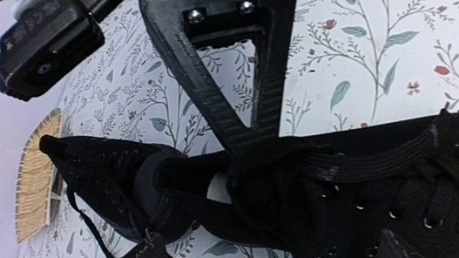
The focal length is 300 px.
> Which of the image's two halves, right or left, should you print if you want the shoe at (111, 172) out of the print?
right
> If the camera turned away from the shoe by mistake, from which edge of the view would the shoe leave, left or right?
left
